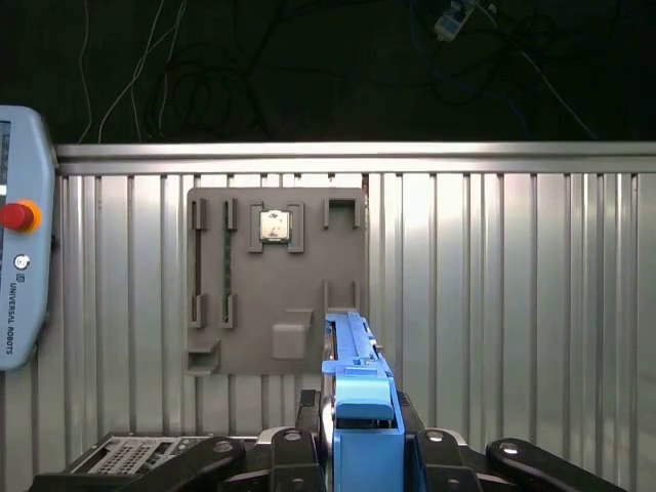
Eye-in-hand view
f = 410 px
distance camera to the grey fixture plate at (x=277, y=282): 47.2 centimeters.
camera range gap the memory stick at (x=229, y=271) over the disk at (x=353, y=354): 30.1 centimeters.
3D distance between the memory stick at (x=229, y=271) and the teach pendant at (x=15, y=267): 23.4 centimeters.
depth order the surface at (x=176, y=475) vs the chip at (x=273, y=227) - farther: The chip at (x=273, y=227).
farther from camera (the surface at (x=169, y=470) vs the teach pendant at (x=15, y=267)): The teach pendant at (x=15, y=267).
